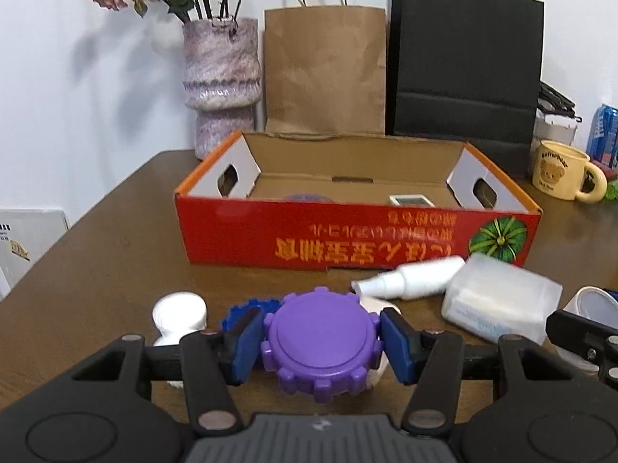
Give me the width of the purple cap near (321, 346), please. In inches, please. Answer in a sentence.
To grasp the purple cap near (321, 346), the gripper must open about 1.9 in.
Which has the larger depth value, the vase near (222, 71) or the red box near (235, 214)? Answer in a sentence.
Checking the vase near (222, 71) against the red box near (235, 214), the farther from the camera turns out to be the vase.
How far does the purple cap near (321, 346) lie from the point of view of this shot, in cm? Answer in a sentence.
From the viewpoint of this photo, the purple cap near (321, 346) is 13.6 cm away.
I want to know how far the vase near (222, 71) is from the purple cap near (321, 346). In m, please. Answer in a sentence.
As the crow flies, the vase near (222, 71) to the purple cap near (321, 346) is 0.485 m.
